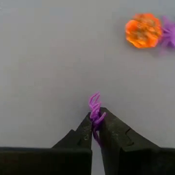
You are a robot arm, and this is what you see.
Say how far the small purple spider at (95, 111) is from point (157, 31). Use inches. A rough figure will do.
roughly 3 inches
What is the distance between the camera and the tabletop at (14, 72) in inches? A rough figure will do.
roughly 4 inches
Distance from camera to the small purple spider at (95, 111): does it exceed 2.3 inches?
yes
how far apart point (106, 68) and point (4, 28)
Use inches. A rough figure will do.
roughly 3 inches
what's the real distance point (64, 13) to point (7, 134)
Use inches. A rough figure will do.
roughly 4 inches
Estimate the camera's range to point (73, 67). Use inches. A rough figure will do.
roughly 4 inches
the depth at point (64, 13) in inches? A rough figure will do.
roughly 4 inches
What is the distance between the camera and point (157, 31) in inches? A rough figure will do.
roughly 4 inches
